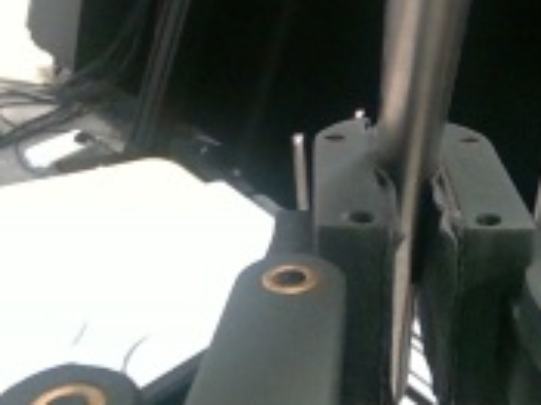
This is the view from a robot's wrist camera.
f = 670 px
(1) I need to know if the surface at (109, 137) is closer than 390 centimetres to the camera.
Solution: Yes.
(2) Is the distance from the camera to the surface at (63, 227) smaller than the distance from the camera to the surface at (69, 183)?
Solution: Yes.
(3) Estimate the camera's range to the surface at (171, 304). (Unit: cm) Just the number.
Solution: 47.1
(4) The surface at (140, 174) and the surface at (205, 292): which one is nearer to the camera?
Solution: surface at (205, 292)
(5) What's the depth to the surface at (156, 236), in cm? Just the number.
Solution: 53.3
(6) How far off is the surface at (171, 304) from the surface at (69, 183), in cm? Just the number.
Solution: 18.6
